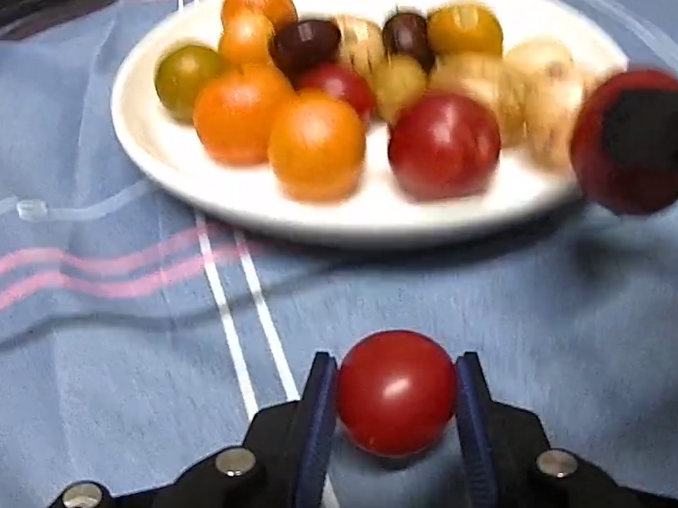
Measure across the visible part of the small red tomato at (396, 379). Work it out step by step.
Real size ≈ 3.2 cm
Endpoints: (396, 329), (396, 459)
Size in the image = 459 - 329 = 130 px
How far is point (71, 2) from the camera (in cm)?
37.5
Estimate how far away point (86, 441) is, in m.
0.13
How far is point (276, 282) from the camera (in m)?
0.17
